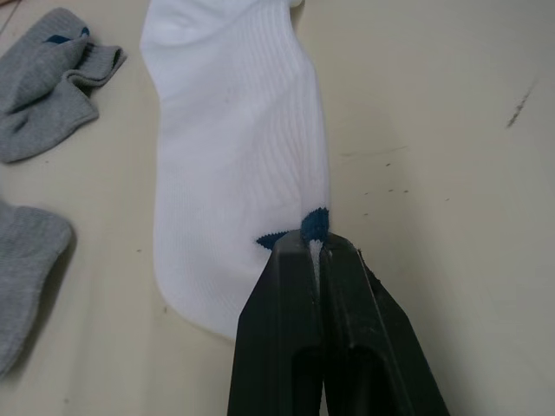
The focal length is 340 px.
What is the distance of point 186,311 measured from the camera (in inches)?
4.70

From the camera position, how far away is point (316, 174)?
4.42 inches

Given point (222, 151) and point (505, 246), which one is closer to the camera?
point (505, 246)

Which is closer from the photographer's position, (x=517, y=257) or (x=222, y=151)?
(x=517, y=257)

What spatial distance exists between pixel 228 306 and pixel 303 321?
0.053m

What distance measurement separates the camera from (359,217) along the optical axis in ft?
0.382

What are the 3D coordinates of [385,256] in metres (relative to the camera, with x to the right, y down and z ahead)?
(0.035, 0.016, 0.110)

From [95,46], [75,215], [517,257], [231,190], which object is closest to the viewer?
[517,257]

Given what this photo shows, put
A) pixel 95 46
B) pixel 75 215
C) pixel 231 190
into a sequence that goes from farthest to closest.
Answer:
pixel 95 46
pixel 75 215
pixel 231 190

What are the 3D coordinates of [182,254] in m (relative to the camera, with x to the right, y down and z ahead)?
(-0.035, 0.017, 0.125)

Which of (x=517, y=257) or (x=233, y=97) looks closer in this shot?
(x=517, y=257)

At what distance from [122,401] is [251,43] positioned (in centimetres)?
15.4

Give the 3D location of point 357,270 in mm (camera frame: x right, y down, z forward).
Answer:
(17, 13, 72)

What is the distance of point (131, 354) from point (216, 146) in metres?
0.086

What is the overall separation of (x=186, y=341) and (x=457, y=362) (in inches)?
3.36

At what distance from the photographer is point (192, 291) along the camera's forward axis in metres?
0.117

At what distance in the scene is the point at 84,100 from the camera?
0.636ft

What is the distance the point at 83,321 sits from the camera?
0.140 metres

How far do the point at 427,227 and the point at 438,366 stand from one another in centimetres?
4.1

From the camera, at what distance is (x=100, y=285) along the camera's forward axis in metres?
0.145

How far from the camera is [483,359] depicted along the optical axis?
90 mm

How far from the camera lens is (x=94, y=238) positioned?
159 mm

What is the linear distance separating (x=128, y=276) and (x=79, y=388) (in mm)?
44
